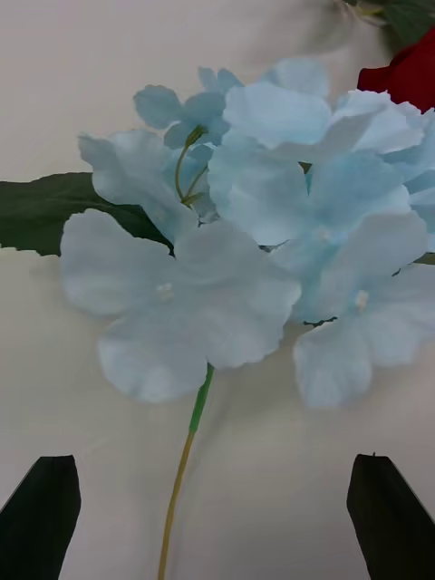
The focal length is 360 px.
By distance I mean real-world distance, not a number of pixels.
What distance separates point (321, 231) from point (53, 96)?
0.633ft

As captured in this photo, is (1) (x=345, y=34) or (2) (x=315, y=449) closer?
(2) (x=315, y=449)

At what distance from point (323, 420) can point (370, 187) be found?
13.4 cm

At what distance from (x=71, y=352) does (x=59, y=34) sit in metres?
0.19

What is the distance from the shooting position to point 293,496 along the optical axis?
0.581ft

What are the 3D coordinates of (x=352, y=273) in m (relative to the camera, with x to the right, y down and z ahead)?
(0.037, -0.005, 0.096)

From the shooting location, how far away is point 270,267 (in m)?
0.09

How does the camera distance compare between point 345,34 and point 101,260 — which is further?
point 345,34

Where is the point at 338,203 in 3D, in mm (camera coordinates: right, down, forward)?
(32, -23, 93)

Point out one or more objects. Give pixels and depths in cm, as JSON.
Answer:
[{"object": "pale blue petals", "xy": [246, 255], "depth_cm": 9.1}]

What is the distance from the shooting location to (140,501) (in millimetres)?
172

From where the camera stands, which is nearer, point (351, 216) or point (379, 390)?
point (351, 216)

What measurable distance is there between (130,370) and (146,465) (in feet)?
0.32

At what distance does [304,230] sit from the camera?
0.09 m

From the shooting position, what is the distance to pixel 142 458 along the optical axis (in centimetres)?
17.5

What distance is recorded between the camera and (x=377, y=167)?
9.1 centimetres

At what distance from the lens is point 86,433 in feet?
0.57

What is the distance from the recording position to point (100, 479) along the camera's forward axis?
0.17 metres
